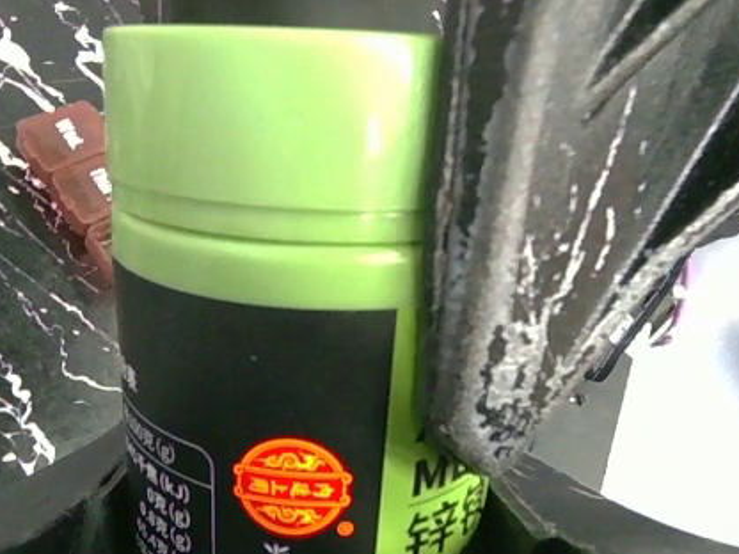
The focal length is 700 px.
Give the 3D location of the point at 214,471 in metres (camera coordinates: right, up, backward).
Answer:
(-0.017, -0.021, -0.074)

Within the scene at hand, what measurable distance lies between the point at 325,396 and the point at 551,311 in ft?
0.077

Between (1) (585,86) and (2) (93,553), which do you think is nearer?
(1) (585,86)

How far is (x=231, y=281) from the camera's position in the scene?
0.065 m

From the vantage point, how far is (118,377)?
303mm

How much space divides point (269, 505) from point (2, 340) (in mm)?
254

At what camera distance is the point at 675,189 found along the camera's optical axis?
0.067m

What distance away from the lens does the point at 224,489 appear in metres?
0.074

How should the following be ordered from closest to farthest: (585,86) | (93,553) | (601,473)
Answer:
(585,86), (93,553), (601,473)

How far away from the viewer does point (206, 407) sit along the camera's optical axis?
72 mm

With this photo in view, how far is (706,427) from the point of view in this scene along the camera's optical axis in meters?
0.516

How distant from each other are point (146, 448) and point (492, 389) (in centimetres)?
4.2

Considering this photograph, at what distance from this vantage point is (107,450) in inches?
4.00

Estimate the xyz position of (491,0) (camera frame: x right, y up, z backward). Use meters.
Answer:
(0.009, 0.020, -0.052)

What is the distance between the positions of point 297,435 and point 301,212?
0.024m

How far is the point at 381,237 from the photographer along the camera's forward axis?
0.065 meters

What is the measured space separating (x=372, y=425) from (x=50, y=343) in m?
0.262

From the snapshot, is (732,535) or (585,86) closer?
(585,86)

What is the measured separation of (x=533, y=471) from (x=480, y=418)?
1.46 inches

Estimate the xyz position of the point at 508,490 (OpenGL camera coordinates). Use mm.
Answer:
(18, -28, -92)

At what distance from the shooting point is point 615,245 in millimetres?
65

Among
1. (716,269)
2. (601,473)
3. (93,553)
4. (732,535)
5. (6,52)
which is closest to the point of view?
(93,553)
